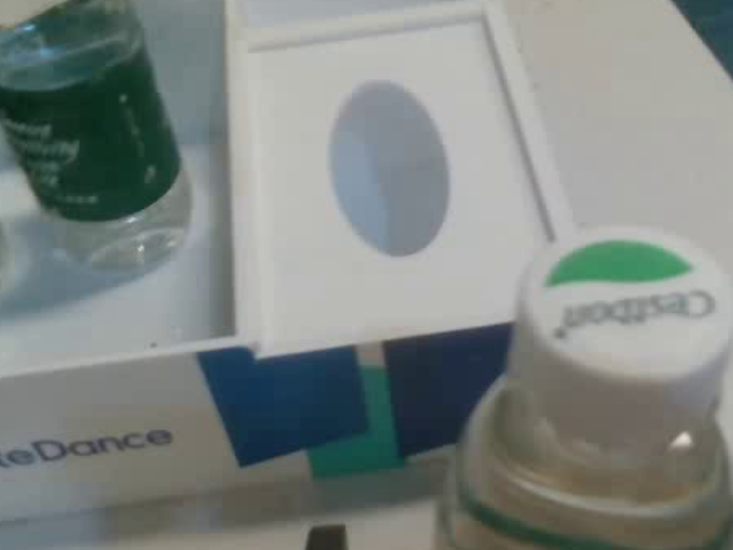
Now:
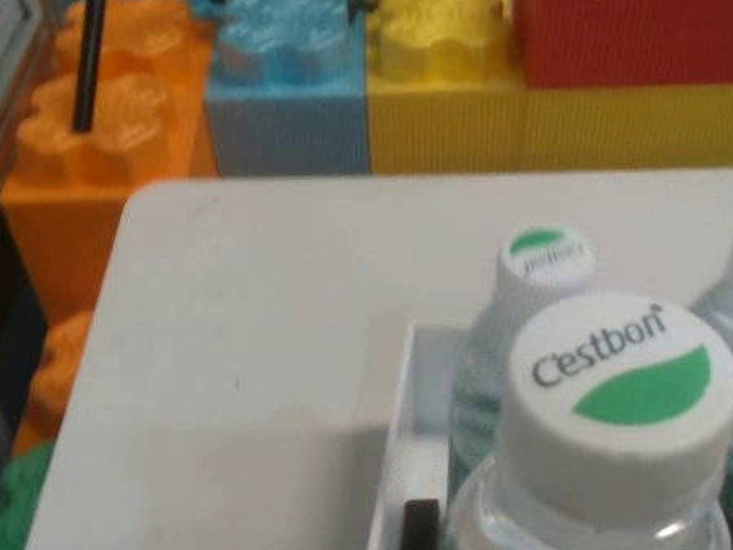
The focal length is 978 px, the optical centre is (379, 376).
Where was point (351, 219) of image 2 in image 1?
out of view
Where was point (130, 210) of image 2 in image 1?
out of view
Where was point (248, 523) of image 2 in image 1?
out of view
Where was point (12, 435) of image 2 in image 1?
out of view
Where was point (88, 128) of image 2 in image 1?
out of view
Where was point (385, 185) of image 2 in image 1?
out of view
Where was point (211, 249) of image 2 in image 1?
out of view
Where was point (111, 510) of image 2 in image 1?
out of view
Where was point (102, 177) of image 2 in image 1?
out of view
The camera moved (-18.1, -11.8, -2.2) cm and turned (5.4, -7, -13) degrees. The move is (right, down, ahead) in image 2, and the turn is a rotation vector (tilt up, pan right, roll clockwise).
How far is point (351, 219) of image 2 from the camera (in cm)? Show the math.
Same point in image 1: out of view, so can't triangulate
Depth by eye ≈ 63.5 cm
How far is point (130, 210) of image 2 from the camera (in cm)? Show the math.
Same point in image 1: out of view, so can't triangulate
Depth by eye ≈ 64.7 cm
